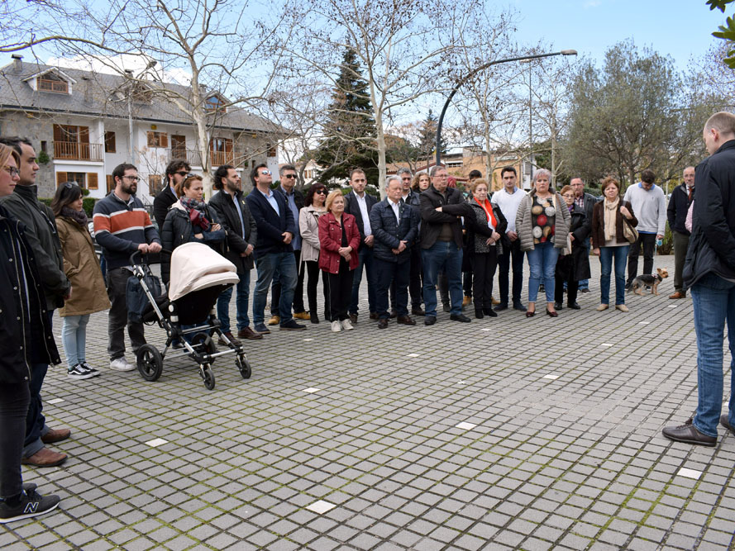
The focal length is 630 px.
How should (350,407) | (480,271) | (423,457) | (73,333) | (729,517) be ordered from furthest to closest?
1. (480,271)
2. (73,333)
3. (350,407)
4. (423,457)
5. (729,517)

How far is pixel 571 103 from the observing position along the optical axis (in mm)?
33437

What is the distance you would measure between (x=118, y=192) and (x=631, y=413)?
5.64m

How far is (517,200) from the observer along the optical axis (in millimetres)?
10030

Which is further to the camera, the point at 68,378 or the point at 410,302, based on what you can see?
the point at 410,302

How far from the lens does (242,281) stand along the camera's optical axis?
27.5ft

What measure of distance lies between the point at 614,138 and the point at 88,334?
1109 inches

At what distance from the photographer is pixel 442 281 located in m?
10.5

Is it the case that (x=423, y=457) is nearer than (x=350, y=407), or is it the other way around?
(x=423, y=457)

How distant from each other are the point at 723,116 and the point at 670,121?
95.8 ft

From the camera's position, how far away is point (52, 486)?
408 centimetres

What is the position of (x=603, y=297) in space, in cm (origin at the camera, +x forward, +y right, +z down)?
(1020, 388, 37)

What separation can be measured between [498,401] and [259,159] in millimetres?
41989

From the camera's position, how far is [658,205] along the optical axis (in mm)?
11407

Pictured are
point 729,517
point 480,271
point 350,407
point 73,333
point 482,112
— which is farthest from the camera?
point 482,112

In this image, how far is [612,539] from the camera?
3.21 metres

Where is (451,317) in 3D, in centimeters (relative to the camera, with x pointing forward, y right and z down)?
(951, 127, 64)

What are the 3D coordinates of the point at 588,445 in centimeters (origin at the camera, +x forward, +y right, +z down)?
(449, 160, 123)

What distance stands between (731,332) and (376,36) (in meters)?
20.8

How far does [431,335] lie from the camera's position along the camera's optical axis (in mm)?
8468

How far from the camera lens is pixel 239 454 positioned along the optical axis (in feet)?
14.8

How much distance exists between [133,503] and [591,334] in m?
6.37

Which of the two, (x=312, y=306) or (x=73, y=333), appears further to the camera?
(x=312, y=306)
